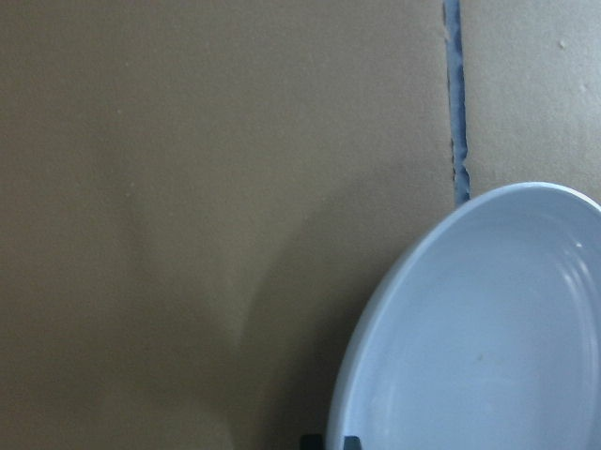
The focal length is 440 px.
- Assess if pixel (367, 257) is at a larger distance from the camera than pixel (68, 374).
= yes
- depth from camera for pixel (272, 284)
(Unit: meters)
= 0.163
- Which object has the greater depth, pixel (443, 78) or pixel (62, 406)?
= pixel (443, 78)
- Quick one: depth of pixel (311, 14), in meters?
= 0.168
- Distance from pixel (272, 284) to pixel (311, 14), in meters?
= 0.105
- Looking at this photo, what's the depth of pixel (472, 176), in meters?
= 0.207
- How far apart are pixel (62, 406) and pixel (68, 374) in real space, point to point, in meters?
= 0.010
